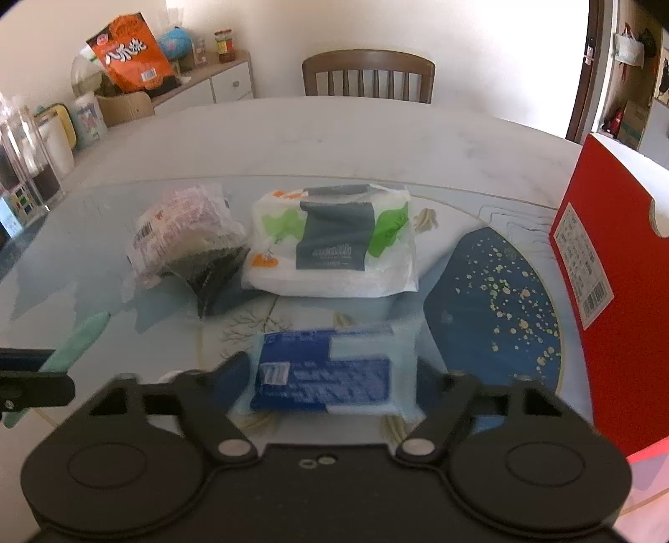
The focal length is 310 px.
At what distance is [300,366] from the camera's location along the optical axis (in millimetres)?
133

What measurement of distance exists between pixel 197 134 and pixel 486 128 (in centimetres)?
45.8

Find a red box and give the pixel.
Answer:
[606, 271]

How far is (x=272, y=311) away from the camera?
0.636 feet

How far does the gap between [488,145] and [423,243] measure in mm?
248

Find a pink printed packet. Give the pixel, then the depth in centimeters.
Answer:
(180, 225), 20.0 centimeters

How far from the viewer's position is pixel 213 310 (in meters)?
0.191

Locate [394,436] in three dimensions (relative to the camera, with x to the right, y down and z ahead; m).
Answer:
(0.034, 0.075, 0.139)

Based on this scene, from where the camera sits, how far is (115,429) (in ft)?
0.169

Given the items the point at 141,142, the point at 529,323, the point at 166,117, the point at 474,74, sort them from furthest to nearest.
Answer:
the point at 474,74 > the point at 166,117 > the point at 141,142 > the point at 529,323

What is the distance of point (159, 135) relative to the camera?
0.453 meters

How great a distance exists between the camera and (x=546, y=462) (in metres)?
0.042

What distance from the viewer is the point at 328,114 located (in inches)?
16.80

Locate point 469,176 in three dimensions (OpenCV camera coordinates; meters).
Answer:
(0.152, -0.117, 0.295)

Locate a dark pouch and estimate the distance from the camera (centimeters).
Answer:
(213, 271), 17.8 centimeters

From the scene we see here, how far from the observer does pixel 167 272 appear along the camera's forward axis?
0.188 metres

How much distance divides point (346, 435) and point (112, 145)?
66.6 centimetres

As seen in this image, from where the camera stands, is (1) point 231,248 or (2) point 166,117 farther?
(2) point 166,117

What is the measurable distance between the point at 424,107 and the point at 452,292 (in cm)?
40.6

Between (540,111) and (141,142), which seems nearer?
(141,142)
